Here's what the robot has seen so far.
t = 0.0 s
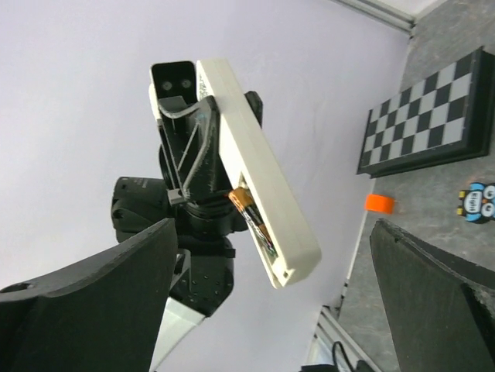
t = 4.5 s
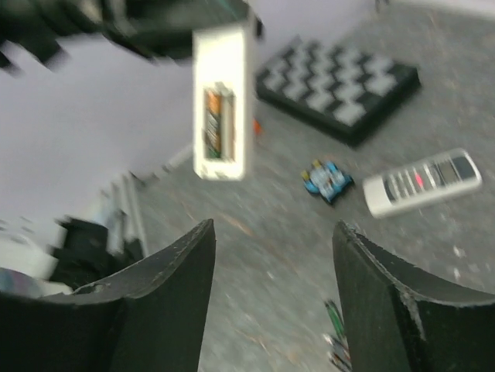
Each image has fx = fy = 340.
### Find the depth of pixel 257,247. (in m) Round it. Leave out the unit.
0.48

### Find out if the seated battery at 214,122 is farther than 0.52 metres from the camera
no

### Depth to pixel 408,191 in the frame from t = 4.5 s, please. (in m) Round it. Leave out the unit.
0.39

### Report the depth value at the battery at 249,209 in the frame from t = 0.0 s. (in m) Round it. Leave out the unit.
0.18

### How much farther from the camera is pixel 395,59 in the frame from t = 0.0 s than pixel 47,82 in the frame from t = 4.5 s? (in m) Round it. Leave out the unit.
0.17

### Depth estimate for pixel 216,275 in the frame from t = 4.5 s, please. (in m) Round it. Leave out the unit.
0.49

